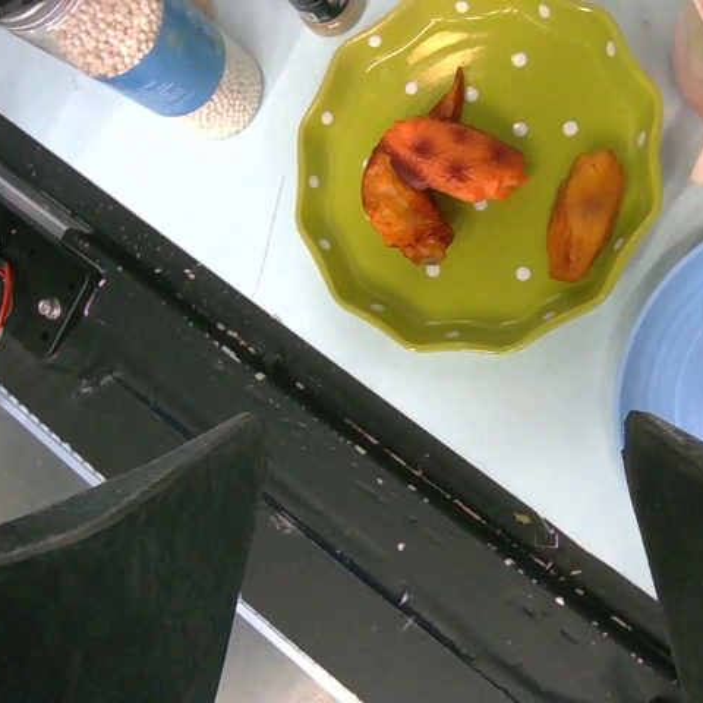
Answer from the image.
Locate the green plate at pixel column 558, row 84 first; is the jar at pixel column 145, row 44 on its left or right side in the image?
left
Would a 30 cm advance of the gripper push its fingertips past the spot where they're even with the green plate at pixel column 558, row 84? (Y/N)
Y
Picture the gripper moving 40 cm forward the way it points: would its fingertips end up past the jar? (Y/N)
Y
